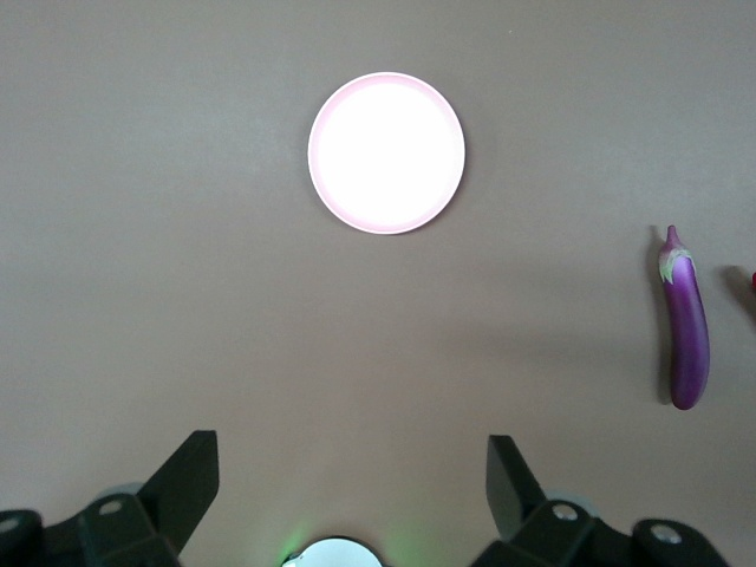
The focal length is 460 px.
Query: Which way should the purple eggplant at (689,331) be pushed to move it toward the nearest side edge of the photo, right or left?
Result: Right
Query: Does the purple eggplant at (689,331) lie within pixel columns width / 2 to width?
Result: Yes
